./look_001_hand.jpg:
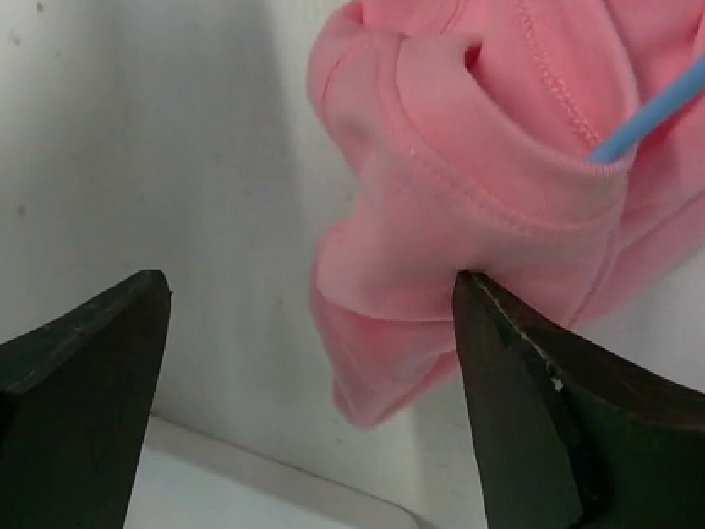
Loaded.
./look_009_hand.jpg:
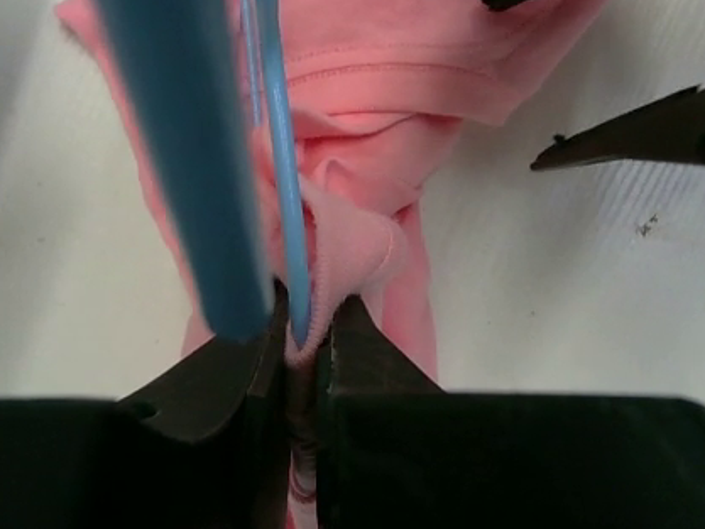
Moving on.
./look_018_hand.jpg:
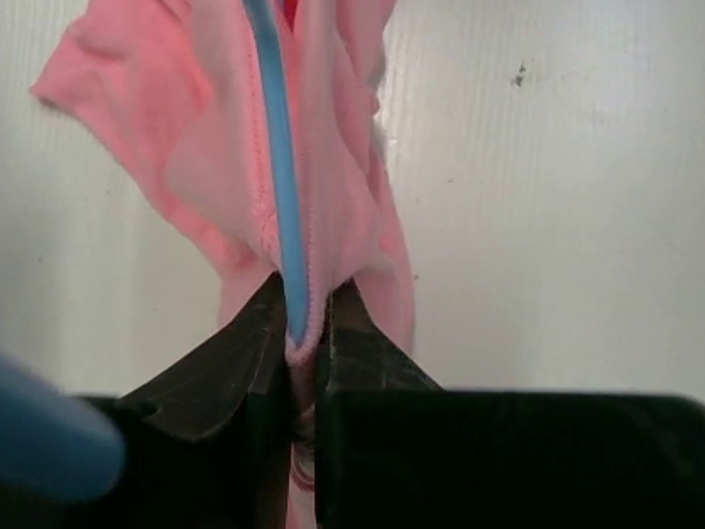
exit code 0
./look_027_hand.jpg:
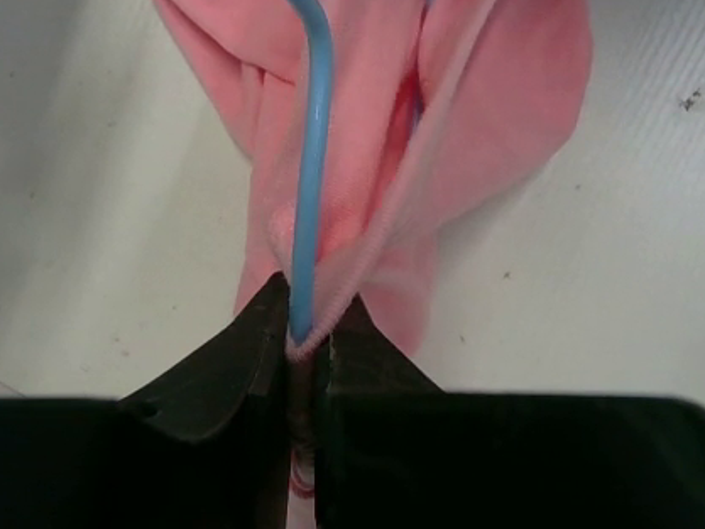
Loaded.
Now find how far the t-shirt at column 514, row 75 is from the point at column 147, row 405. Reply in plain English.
Best guess: 19.5 centimeters.
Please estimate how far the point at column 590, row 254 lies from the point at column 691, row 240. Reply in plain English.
Around 4.0 centimeters.
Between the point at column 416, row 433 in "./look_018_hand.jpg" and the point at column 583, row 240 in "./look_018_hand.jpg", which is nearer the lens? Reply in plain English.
The point at column 416, row 433 in "./look_018_hand.jpg" is closest.
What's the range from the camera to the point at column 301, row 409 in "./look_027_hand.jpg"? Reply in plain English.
11.8 centimeters or so.
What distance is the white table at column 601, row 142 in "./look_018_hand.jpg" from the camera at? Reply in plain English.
It's roughly 28.8 centimeters from the lens.
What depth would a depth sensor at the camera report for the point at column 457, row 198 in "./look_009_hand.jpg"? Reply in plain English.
That's 25.5 centimeters.
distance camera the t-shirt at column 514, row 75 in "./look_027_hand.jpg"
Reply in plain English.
The camera is 23.4 centimeters from the t-shirt at column 514, row 75 in "./look_027_hand.jpg".
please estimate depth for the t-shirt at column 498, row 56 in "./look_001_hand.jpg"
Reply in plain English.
About 14.5 centimeters.
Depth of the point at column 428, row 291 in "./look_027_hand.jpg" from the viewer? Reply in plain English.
Somewhere near 26.8 centimeters.
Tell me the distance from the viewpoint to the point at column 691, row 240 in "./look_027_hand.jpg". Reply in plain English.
26.5 centimeters or so.
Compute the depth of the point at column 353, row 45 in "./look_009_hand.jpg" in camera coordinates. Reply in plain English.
It's roughly 21.9 centimeters from the lens.
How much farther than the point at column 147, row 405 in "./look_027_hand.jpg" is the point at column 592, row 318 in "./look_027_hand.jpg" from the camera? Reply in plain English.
The point at column 592, row 318 in "./look_027_hand.jpg" is 19.2 centimeters farther back.
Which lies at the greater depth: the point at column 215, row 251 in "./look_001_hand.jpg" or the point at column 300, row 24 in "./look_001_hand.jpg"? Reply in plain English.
The farther one is the point at column 215, row 251 in "./look_001_hand.jpg".
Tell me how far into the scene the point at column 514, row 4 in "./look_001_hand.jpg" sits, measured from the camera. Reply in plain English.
It's roughly 14.3 centimeters from the lens.
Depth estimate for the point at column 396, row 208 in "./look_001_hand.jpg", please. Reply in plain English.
14.9 centimeters, roughly.
